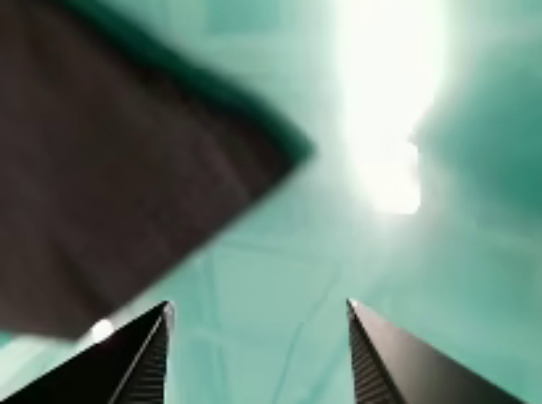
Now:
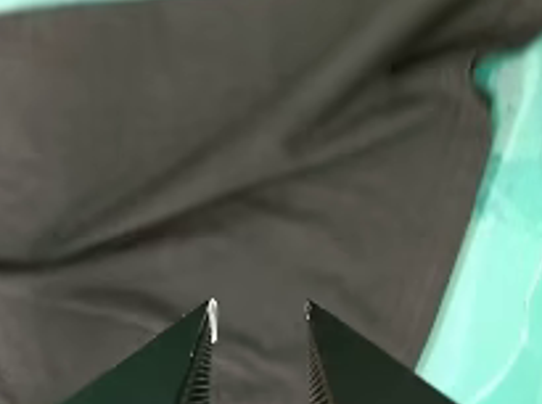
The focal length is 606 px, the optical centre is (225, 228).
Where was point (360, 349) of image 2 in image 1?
on the gripper
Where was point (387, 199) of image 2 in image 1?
out of view
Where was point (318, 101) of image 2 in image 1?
out of view
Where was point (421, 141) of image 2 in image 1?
out of view
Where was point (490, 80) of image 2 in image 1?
out of view
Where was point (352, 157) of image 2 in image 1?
out of view
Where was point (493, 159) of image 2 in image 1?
out of view
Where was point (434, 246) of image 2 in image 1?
out of view
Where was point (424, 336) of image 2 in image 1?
out of view
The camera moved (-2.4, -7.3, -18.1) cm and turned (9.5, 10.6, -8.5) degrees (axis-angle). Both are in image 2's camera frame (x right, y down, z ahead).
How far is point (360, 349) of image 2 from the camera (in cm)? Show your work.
Match in image 1: it moves with the camera, so can't triangulate
Estimated depth ≈ 13.3 cm
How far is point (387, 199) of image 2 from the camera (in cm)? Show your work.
Match in image 1: out of view, so can't triangulate
Estimated depth ≈ 34.0 cm
